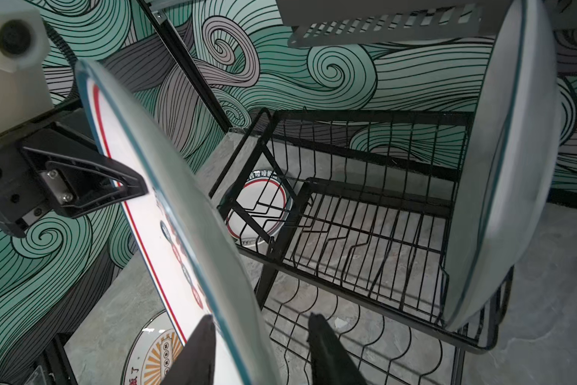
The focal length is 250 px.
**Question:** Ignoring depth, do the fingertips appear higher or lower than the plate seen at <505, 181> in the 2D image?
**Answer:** lower

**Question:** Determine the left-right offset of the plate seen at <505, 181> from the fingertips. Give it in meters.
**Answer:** right 0.100 meters

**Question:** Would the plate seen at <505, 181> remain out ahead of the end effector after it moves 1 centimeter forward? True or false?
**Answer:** true

